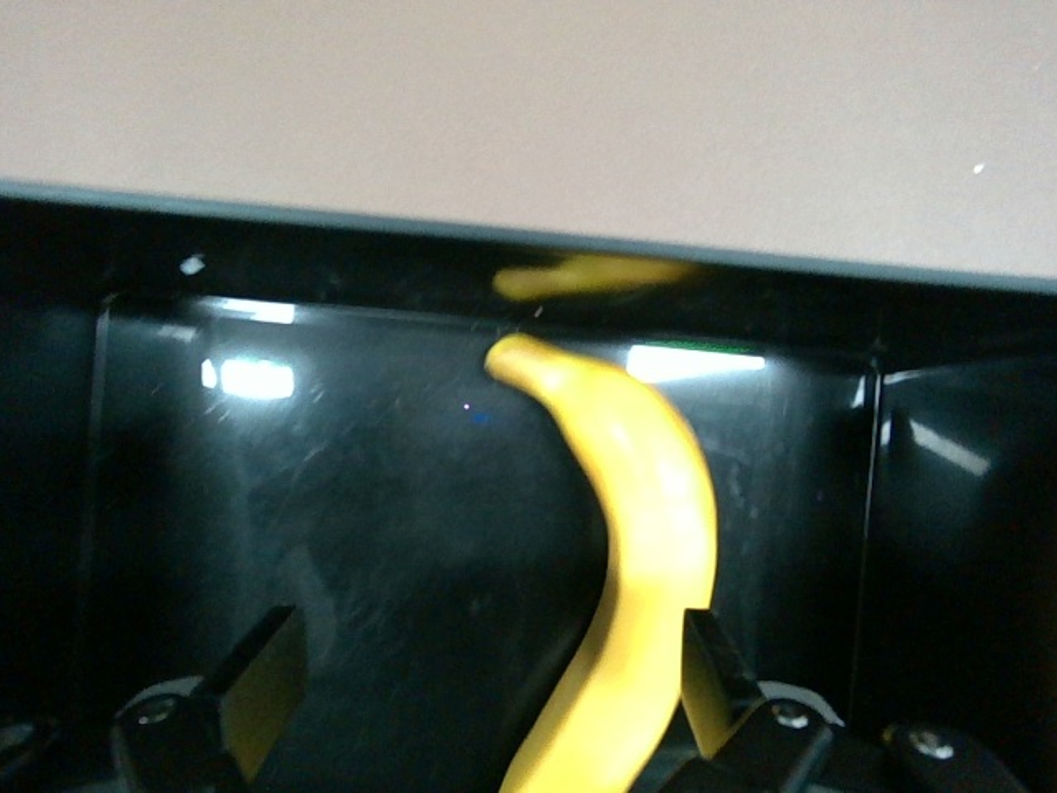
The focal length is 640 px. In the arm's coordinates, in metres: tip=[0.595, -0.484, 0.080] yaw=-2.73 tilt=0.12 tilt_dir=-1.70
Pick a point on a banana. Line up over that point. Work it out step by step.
Banana: pixel (644, 512)
Going straight down, the gripper lands at: (494, 571)
Offset right in the picture ≈ 0.049 m
Offset up in the picture ≈ 0.025 m
Picture right, in the arm's axes = (cos(yaw), sin(yaw)) = (cos(-2.73), sin(-2.73)) = (-0.916, -0.400)
Picture up, in the arm's axes = (-sin(yaw), cos(yaw)) = (0.400, -0.916)
Move = offset right × picture right + offset up × picture up = 0.049 × (-0.916, -0.400) + 0.025 × (0.400, -0.916) = (-0.035, -0.043) m
Target = tip + move = (0.595, -0.484) + (-0.035, -0.043) = (0.560, -0.527) m
Length of the move = √((-0.035)² + (-0.043)²) = 0.055 m
Lined up before moving (within 0.02 m)? 0.055 ≥ 0.02, so no
